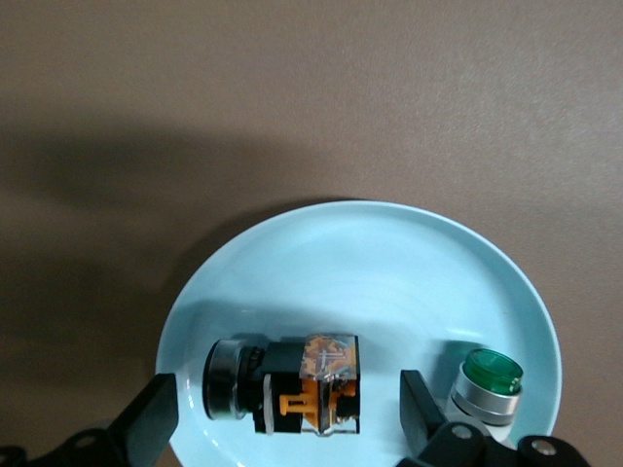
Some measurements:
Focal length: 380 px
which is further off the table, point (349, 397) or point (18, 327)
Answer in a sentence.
Of point (349, 397) and point (18, 327), point (349, 397) is higher.

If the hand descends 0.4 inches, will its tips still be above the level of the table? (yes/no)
yes

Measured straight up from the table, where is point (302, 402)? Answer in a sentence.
Relative to the table, the height of point (302, 402) is 1.4 inches.

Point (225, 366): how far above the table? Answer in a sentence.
Relative to the table, the height of point (225, 366) is 1.0 inches.

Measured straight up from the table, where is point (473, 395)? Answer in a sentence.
Measured up from the table, point (473, 395) is at 1.0 inches.

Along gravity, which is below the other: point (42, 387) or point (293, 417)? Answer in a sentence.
Of point (42, 387) and point (293, 417), point (42, 387) is lower.

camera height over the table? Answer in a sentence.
The camera is 6.6 inches above the table.

